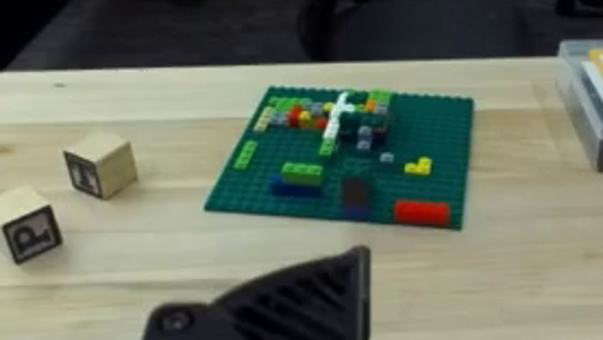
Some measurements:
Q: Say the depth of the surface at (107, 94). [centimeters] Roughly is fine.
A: It's about 64 cm away.
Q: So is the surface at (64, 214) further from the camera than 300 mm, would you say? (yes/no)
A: yes
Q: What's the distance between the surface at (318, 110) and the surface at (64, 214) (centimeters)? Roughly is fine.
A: Somewhere around 18 cm.
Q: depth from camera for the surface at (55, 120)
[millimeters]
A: It's 610 mm away.
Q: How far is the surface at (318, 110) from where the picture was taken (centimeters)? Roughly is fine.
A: It's roughly 56 cm from the lens.
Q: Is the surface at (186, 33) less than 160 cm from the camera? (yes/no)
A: no
